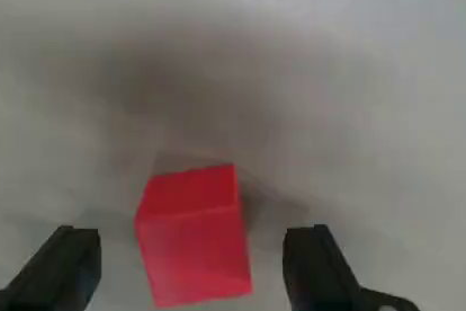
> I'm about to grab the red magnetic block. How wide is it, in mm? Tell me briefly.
That'd be about 35 mm.
